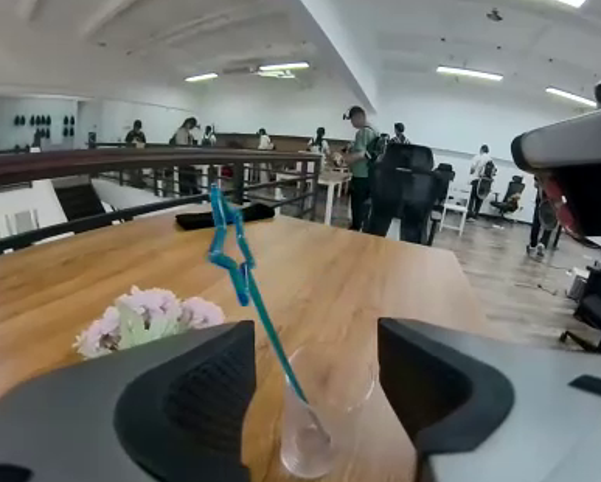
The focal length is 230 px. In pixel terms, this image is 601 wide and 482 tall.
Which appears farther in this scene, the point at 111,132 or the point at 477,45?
the point at 111,132

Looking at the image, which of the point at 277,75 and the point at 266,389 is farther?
the point at 277,75

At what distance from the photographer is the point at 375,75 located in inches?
138.10

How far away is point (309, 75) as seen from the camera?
4.235 meters

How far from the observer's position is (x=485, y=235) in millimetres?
3150

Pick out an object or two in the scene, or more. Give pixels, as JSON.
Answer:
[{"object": "blue star stick", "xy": [241, 265]}, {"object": "clear cup", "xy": [319, 426]}]

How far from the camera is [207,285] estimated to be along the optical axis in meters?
0.438

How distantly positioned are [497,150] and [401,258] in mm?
5210

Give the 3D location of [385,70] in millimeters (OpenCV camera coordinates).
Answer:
(1762, -3532, 3902)

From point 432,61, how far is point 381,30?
4.469ft

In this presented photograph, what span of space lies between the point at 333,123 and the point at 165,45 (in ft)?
13.388

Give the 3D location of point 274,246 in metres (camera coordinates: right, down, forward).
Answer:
(-0.072, 0.016, 0.639)

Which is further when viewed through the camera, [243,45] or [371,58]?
[243,45]

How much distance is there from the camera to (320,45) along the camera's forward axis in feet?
5.808

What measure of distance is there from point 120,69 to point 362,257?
6455 millimetres

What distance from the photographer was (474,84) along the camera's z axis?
3.309 meters

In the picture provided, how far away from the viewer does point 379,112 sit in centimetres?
432.3

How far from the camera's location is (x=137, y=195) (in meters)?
3.597
